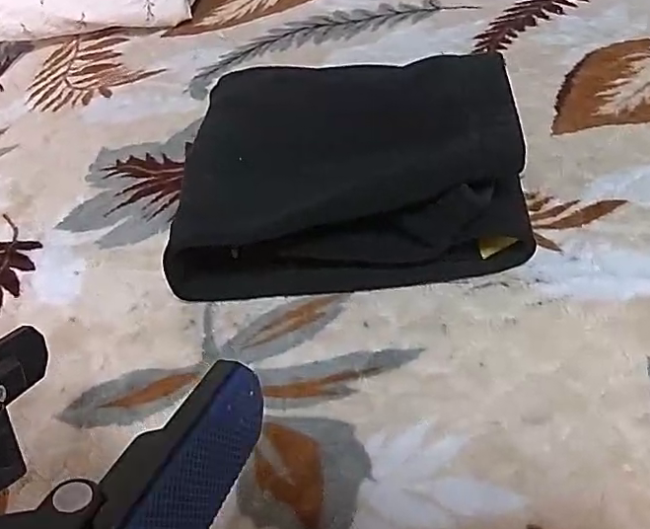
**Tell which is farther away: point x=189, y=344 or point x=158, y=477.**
Point x=189, y=344 is farther.

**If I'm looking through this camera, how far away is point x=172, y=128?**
0.439m or so.

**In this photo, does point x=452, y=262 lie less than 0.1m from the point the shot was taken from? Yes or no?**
no

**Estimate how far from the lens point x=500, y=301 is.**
0.276m or so.

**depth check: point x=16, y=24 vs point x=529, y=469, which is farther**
Point x=16, y=24, it's more distant.

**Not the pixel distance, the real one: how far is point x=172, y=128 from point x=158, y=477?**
approx 0.386m

